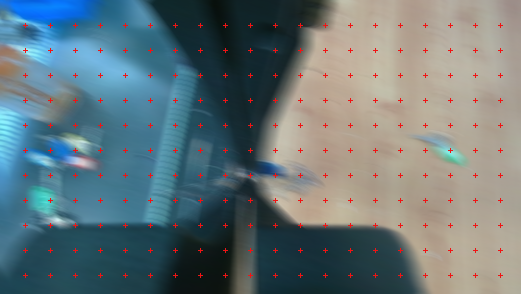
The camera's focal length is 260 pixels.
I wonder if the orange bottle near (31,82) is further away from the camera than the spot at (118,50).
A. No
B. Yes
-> A
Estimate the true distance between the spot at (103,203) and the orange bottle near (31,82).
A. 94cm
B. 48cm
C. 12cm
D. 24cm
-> D
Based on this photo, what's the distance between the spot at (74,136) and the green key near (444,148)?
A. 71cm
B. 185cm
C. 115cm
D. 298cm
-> A
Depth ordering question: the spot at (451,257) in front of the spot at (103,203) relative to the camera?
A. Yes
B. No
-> A
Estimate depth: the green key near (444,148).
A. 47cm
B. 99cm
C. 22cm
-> A
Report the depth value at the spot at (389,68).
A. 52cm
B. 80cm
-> A
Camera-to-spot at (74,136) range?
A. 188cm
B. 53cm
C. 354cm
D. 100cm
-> B
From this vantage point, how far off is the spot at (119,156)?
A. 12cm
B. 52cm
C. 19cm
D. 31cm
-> B
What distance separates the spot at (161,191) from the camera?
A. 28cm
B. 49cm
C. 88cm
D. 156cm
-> B
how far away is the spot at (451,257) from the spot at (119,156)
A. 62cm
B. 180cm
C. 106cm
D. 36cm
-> A
